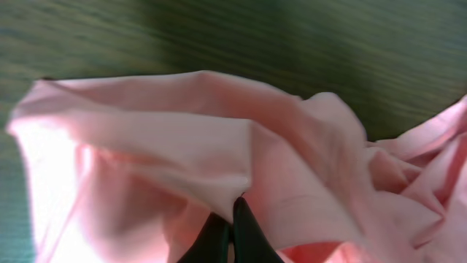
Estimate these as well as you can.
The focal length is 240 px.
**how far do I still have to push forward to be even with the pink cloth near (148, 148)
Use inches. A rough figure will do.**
About 1 in.

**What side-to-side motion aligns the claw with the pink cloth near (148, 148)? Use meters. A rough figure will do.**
About 0.04 m to the left.

